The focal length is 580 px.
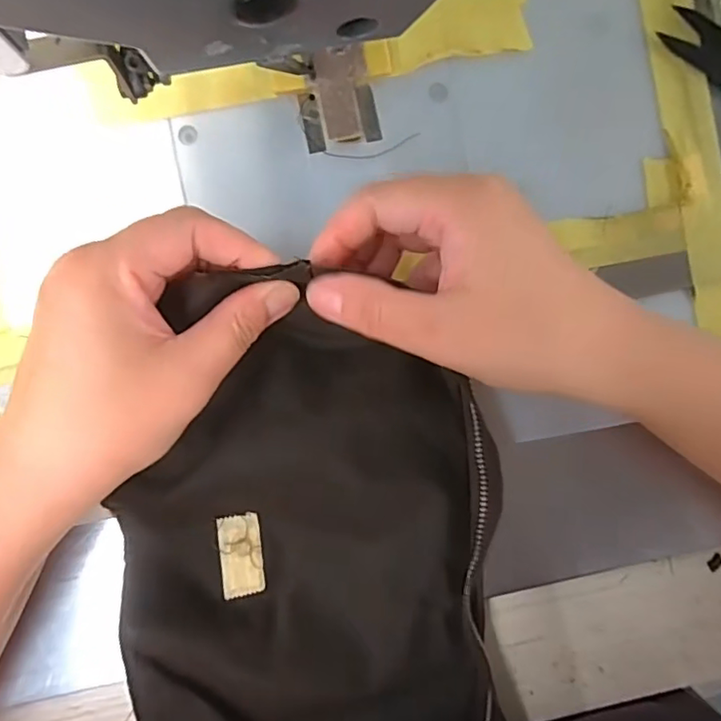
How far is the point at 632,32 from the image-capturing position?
27.3cm

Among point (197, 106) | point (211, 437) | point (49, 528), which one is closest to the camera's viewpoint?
point (49, 528)

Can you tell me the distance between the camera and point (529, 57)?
270 millimetres

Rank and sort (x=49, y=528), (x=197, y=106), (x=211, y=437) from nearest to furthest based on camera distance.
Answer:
(x=49, y=528) → (x=211, y=437) → (x=197, y=106)

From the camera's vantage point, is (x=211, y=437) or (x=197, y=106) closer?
(x=211, y=437)

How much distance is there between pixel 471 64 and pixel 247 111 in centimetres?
10.6

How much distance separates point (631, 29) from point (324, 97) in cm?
15.0

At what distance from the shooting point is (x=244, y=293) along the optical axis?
214 millimetres

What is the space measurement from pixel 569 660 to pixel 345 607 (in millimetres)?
118

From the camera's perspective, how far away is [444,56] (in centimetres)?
26.7

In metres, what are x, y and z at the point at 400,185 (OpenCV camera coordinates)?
(0.014, -0.063, 0.208)

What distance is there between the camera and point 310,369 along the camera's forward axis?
0.770 ft

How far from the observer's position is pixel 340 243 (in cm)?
22.1

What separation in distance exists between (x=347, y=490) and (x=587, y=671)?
6.30 inches

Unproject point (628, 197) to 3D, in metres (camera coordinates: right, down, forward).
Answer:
(0.127, -0.077, 0.273)

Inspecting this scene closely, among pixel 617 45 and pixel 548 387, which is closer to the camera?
pixel 548 387

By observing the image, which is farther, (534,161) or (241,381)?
(534,161)

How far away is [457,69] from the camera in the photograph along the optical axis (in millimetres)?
269

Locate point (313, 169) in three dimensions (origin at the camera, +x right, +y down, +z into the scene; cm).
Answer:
(-2.2, -8.8, 26.8)

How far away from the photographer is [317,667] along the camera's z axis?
0.255 metres

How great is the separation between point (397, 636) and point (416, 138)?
226 mm

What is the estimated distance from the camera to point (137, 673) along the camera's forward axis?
0.244 metres

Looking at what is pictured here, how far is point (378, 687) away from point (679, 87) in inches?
12.23
